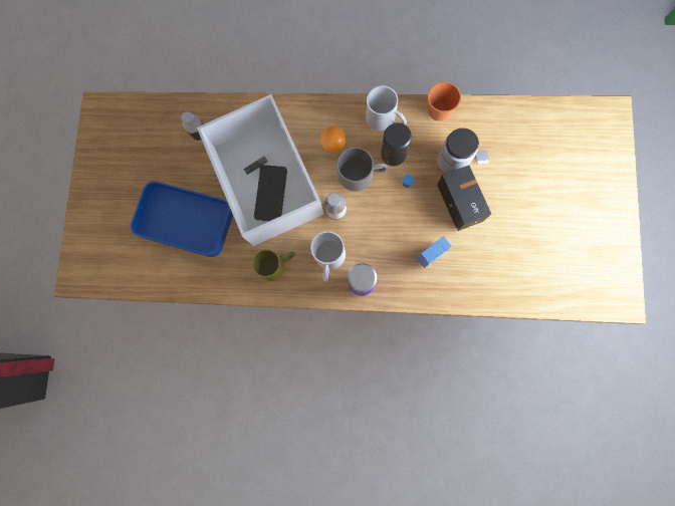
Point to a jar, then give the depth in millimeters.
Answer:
[458,150], 1095 millimeters

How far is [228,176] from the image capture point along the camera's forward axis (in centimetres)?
123.4

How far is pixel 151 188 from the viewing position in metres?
1.23

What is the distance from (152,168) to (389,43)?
1.31m

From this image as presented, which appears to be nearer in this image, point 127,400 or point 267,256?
point 267,256

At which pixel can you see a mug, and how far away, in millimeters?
(270, 264), 1188 millimeters

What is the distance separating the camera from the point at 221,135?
3.952 feet

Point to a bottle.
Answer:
(192, 125)

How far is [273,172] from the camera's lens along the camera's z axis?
1221 mm

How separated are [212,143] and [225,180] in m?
0.13

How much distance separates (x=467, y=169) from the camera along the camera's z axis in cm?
113.0

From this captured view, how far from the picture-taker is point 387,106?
1.25 metres

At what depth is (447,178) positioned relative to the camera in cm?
112.9

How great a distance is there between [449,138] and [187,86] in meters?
1.45

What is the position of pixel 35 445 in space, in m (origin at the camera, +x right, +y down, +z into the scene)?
(-1.226, 0.781, 1.861)

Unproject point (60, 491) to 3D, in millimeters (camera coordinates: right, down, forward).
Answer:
(-1101, 949, 1827)

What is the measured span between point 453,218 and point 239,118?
59.1cm

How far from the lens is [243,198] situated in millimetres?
1222

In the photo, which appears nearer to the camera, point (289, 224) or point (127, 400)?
point (289, 224)

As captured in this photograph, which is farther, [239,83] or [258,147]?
[239,83]
